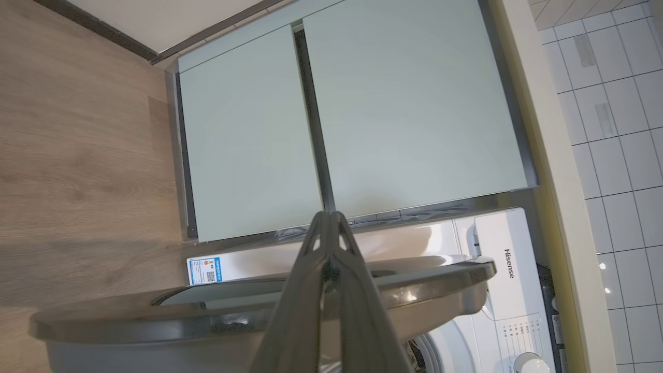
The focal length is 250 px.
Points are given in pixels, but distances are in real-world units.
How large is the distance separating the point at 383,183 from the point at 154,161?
65.6 cm

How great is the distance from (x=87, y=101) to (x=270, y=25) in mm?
476

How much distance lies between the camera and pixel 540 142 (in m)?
0.419

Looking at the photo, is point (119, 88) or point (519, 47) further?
point (119, 88)

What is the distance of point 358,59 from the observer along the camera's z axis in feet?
1.725

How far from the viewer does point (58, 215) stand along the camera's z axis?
48.6 cm

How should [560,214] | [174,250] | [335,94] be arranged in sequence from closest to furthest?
[560,214] → [335,94] → [174,250]

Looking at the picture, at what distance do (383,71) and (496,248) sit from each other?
0.398 meters

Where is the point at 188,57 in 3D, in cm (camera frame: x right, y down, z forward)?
(-38.9, -33.8, 68.0)

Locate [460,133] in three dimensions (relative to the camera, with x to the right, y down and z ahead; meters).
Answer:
(0.242, -0.086, 0.466)

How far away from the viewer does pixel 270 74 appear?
59.4 centimetres

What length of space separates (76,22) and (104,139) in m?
0.297

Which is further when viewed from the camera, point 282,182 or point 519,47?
point 282,182

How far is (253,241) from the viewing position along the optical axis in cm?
61.7

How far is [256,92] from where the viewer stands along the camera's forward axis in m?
0.604

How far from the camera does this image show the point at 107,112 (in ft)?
2.048

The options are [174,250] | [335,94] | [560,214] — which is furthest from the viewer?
[174,250]

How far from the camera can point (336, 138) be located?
53.8 cm

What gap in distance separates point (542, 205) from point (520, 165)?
0.080 meters

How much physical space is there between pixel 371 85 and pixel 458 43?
178 mm

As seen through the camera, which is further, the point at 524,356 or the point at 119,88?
the point at 119,88

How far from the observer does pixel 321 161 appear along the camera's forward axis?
0.555 meters

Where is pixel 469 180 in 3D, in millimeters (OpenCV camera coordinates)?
(254, -1, 461)
